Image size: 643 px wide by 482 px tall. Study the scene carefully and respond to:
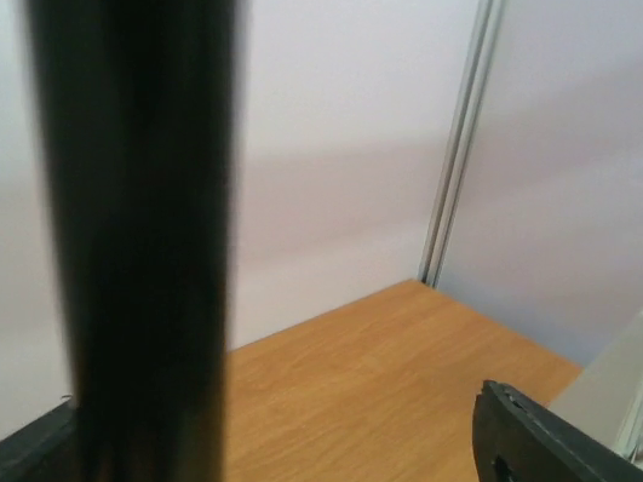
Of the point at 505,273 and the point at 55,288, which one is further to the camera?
the point at 505,273

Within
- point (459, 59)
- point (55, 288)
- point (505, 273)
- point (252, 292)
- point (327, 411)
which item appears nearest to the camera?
point (55, 288)

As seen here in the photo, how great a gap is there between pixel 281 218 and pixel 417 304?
0.314 meters

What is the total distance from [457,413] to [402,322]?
188 millimetres

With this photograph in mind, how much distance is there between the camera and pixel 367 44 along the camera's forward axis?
588 mm

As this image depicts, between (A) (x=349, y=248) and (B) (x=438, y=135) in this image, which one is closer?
(A) (x=349, y=248)

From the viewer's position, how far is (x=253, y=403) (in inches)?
21.29

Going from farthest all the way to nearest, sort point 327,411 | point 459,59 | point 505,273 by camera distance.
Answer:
point 505,273
point 459,59
point 327,411

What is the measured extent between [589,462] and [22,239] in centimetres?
44.4

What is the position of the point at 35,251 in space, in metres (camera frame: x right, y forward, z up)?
(-0.254, 0.407, -0.009)

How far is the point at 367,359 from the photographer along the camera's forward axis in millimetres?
644

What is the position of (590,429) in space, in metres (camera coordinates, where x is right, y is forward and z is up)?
(0.262, 0.470, -0.184)

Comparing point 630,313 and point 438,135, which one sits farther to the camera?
point 438,135

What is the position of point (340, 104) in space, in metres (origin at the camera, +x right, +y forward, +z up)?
(0.024, 0.595, 0.170)

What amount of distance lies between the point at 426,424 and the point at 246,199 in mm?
332

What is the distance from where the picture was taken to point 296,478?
457 millimetres

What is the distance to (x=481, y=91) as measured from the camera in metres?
0.758

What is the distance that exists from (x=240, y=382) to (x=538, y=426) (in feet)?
1.740

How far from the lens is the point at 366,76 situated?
608 millimetres

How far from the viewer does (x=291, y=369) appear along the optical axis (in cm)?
60.2

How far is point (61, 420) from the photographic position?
0.243ft

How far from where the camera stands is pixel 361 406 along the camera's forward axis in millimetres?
560

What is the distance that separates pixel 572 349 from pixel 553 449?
0.761m
